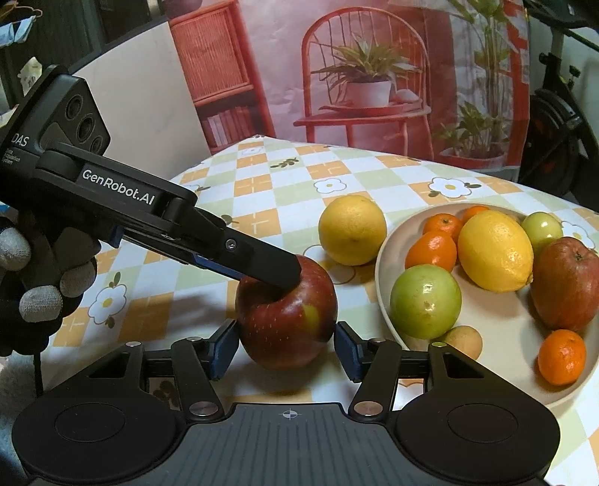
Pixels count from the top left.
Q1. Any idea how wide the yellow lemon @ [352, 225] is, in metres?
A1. 0.051 metres.

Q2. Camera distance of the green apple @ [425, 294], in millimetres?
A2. 138 millimetres.

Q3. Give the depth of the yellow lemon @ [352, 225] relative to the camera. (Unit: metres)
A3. 0.196 metres.

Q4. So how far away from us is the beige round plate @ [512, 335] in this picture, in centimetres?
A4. 13.9 centimetres.

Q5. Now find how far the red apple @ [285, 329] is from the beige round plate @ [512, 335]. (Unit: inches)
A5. 6.2 inches.

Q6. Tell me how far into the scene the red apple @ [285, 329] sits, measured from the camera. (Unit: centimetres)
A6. 12.3 centimetres.

